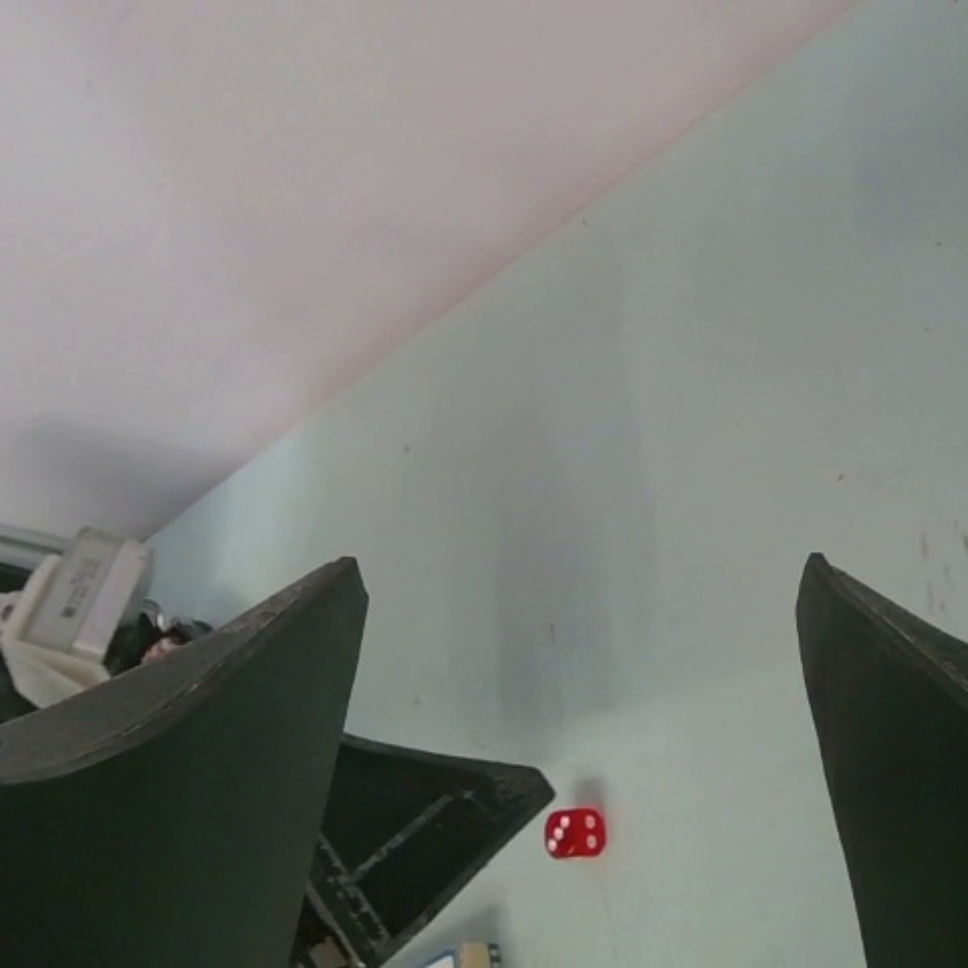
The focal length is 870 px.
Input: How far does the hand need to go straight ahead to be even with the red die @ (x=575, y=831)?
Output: 25 mm
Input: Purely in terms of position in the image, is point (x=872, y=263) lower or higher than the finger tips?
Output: higher
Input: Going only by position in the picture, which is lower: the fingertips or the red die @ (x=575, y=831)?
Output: the red die @ (x=575, y=831)
